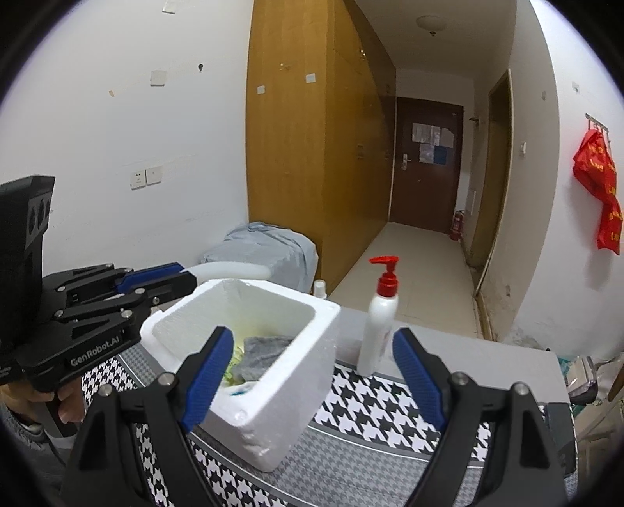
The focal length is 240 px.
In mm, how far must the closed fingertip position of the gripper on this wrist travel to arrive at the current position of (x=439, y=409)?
80

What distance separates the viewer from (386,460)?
0.218m

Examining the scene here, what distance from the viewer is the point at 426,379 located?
7.7cm

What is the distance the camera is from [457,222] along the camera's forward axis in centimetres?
298.6

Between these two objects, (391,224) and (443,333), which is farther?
(391,224)

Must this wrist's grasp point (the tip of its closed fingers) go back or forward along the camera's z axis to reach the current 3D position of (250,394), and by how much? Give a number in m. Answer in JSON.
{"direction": "forward", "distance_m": 0.028}

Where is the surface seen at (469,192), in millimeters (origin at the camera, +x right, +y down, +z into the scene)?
(2225, -1038, 2741)

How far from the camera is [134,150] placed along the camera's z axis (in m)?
0.780

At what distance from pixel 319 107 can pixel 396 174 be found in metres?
2.583

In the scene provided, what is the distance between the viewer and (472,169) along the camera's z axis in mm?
2554

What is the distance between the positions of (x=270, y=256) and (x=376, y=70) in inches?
84.59

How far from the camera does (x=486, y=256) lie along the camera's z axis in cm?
216.1

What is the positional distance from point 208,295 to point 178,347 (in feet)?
0.260

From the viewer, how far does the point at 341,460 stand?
224 mm

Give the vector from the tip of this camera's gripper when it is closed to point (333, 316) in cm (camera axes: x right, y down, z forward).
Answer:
(2.1, 1.7, 11.7)

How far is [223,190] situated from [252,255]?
0.479m

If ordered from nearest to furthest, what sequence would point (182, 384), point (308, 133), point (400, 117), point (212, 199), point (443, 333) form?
point (182, 384)
point (443, 333)
point (308, 133)
point (212, 199)
point (400, 117)

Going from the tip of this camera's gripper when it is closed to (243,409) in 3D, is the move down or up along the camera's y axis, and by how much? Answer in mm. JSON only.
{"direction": "down", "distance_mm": 67}

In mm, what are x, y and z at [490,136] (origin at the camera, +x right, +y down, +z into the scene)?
(1822, -1323, 1669)

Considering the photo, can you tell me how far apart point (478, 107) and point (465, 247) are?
1911 millimetres

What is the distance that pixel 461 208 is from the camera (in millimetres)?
3030

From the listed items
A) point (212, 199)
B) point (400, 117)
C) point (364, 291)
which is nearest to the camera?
point (212, 199)

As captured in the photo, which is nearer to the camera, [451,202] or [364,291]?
[364,291]

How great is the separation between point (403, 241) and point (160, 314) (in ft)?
10.037

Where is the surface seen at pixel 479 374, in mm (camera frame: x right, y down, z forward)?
(301, 196, 318)

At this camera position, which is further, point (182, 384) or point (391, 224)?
point (391, 224)

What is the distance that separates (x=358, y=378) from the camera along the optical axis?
347mm
